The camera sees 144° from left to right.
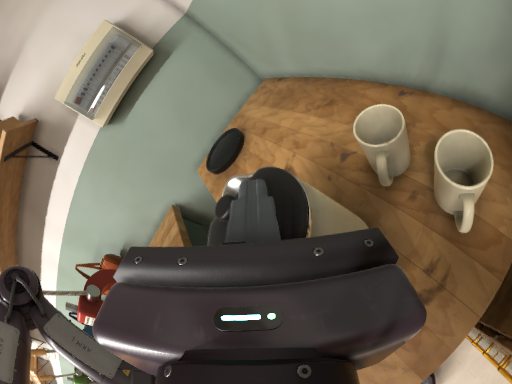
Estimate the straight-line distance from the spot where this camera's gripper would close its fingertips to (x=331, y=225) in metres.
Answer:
0.072

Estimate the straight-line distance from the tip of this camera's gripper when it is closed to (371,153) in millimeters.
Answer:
194

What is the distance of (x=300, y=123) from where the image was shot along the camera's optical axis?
502 millimetres

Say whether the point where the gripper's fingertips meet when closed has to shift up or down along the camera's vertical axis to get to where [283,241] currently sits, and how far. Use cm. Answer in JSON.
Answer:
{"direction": "down", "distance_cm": 2.0}

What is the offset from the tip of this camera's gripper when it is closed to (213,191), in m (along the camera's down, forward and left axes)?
(-0.001, 0.494, 0.137)

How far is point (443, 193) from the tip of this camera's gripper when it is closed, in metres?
0.232

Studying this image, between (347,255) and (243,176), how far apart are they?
16.9 centimetres

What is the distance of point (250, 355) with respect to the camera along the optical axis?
3.5cm

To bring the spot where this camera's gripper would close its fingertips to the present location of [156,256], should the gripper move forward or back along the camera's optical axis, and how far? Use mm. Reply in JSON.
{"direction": "back", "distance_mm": 91}

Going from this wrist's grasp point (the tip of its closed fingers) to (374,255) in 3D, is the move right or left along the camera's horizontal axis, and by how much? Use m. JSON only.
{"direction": "right", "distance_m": 0.045}

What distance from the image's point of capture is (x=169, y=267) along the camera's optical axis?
0.068m

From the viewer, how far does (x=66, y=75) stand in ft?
1.276

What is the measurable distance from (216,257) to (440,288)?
29.5cm

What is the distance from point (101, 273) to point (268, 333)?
751 mm

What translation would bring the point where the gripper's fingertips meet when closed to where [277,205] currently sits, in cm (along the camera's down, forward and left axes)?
(1.1, -0.7, -1.9)

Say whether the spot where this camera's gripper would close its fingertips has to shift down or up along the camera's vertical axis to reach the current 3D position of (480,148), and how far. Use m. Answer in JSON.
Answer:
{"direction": "up", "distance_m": 0.051}

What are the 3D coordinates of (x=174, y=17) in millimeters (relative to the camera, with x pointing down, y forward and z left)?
(-660, 529, 308)

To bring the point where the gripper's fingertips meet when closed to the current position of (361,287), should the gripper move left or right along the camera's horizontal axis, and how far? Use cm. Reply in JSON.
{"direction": "right", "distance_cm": 3.4}

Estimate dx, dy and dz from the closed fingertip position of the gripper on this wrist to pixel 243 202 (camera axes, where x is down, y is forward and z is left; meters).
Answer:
(0.008, -0.036, 0.006)

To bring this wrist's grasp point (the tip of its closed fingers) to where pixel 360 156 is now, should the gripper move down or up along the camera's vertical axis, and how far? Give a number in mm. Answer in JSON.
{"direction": "up", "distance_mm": 66}
